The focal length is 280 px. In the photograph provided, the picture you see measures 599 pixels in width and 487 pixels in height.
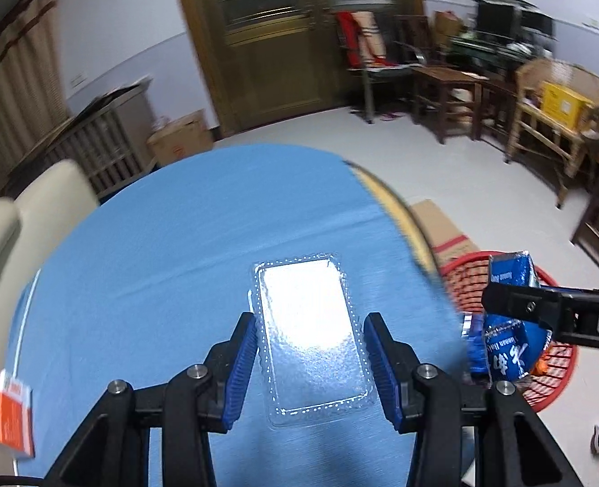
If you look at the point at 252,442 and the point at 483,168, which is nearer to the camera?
the point at 252,442

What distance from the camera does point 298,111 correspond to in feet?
8.157

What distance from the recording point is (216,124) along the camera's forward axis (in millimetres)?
2364

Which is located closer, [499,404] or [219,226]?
[499,404]

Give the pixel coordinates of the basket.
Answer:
(555,366)

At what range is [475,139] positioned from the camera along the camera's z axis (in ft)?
5.383

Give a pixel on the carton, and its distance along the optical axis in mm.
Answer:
(509, 344), 127 mm

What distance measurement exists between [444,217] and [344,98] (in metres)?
2.334

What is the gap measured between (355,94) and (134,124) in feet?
6.733

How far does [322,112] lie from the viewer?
2.465 meters

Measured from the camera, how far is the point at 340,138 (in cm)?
196.5

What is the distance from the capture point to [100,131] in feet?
4.939

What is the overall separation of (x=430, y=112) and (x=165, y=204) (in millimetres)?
2312

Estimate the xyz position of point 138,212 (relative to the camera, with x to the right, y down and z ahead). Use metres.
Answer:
(-0.348, -0.069, 0.520)

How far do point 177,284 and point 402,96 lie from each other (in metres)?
2.785

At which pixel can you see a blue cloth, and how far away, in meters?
(165, 255), 0.395 meters

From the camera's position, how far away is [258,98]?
2.324 meters

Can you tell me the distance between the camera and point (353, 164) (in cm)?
46.7

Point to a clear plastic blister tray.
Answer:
[311, 336]

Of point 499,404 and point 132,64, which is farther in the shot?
point 132,64

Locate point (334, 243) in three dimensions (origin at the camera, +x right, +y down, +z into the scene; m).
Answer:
(0.043, -0.001, 0.339)
